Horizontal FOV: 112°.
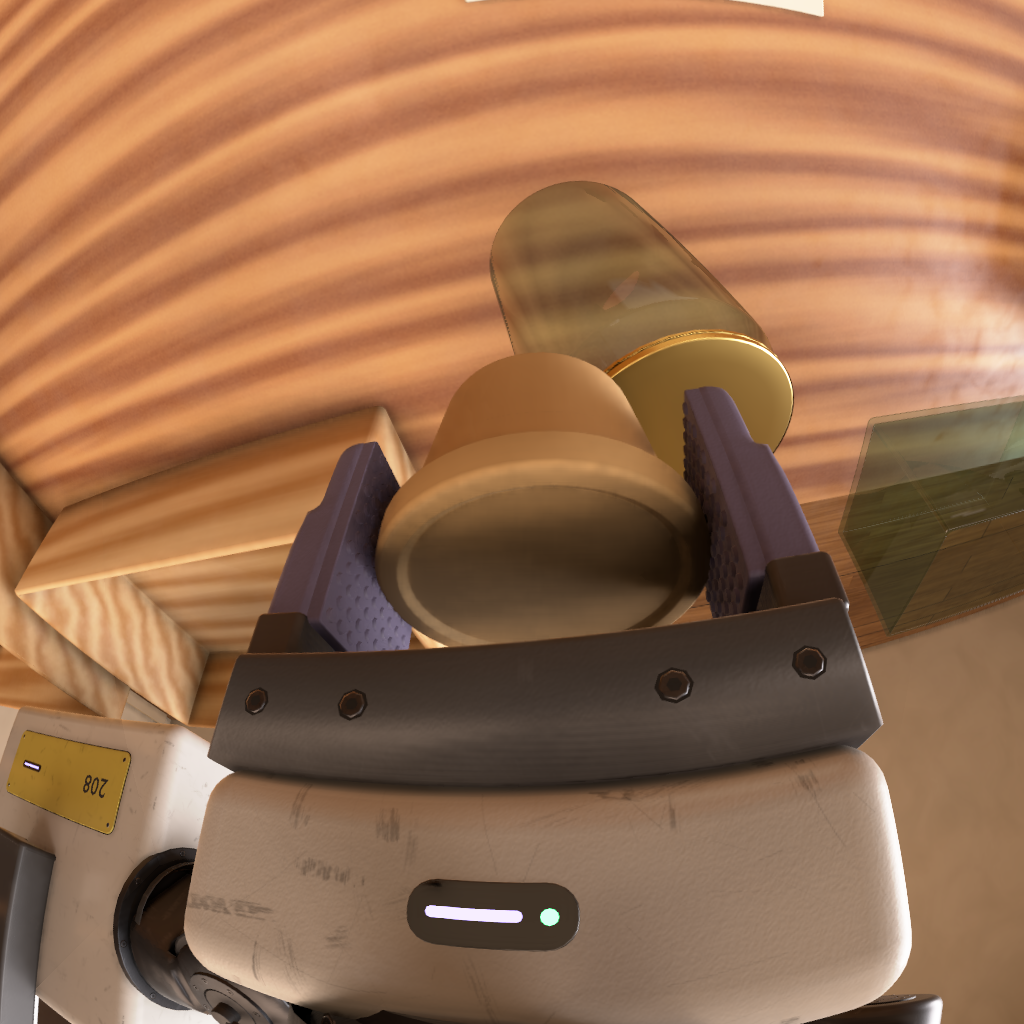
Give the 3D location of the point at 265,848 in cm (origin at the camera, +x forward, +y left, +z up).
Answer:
(5.3, 3.2, -4.4)

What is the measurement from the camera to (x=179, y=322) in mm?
301

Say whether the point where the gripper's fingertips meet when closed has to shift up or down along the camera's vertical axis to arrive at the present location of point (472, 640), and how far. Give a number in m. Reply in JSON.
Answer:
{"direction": "down", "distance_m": 0.043}

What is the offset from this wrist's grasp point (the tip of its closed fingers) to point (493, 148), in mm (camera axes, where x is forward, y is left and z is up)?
(107, 17, 189)

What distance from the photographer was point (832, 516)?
158.9 centimetres

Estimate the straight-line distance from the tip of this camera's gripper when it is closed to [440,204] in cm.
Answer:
21.7

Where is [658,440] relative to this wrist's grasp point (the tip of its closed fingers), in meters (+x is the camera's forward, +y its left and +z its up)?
(0.048, -0.045, 0.015)

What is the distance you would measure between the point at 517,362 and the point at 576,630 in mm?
69

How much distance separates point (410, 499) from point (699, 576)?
0.064 metres

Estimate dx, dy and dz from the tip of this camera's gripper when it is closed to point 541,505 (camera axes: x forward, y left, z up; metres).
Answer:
(-0.036, 0.002, -0.009)

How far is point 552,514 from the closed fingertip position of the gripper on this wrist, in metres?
0.036

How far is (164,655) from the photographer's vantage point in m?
0.541

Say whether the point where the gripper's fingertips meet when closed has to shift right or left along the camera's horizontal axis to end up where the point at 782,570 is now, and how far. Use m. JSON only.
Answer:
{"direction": "right", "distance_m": 0.034}

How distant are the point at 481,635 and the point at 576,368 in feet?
0.234

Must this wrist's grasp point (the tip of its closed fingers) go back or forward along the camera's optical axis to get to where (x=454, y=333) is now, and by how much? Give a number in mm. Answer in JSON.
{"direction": "forward", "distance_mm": 192}

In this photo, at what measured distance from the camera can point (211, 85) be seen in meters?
0.191

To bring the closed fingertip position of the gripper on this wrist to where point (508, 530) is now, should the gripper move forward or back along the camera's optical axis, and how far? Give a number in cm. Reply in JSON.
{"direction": "back", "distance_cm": 3.0}

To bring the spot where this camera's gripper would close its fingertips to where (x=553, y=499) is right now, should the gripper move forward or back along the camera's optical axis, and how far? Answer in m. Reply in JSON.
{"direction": "back", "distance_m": 0.037}

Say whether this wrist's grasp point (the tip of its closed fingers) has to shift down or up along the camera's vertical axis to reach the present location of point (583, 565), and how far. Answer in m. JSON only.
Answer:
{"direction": "down", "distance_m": 0.021}

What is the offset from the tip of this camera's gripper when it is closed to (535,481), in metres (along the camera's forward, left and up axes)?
(-0.043, 0.003, -0.005)
